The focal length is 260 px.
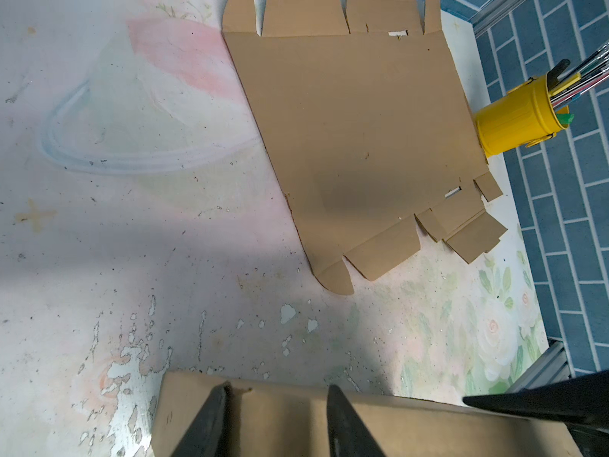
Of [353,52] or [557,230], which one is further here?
[557,230]

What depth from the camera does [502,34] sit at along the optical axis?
0.71 meters

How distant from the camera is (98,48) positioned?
0.22 metres

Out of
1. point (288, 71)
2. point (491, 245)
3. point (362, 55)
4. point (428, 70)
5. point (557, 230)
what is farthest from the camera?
point (557, 230)

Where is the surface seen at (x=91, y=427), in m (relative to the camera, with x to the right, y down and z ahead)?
(-0.163, 0.141, 0.166)

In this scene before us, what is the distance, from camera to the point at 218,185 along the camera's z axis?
260 millimetres

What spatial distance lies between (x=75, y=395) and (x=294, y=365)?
0.631 feet

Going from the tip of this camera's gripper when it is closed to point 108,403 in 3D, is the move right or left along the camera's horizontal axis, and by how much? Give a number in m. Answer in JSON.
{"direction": "left", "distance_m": 0.142}

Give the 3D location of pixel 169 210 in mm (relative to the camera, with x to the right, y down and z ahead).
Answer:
(-128, -15, 228)

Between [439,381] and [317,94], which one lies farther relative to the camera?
[439,381]

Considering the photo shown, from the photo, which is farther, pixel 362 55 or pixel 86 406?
pixel 362 55

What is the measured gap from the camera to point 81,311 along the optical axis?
0.18 metres

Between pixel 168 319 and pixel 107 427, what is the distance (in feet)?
0.28

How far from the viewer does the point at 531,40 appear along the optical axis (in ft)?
2.21

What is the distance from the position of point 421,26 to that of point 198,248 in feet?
1.89

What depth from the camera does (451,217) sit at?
48.1 cm

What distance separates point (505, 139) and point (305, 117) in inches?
17.03

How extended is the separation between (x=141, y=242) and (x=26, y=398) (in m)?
0.13

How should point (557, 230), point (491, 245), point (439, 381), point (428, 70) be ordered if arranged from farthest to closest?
1. point (557, 230)
2. point (428, 70)
3. point (491, 245)
4. point (439, 381)

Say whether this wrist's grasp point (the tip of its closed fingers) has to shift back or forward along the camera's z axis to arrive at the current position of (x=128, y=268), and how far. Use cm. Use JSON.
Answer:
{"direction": "forward", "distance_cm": 11.2}

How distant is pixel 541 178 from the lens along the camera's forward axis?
0.67m

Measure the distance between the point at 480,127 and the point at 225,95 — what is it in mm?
519

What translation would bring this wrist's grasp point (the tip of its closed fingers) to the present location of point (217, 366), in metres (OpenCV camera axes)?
(-0.070, 0.063, 0.136)

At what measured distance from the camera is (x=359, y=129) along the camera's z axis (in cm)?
39.3

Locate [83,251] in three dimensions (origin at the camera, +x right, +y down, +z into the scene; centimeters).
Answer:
(-17.8, 1.7, 18.6)

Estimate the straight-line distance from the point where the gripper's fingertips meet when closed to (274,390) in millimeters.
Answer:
3

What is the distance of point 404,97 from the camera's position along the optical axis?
0.47 m
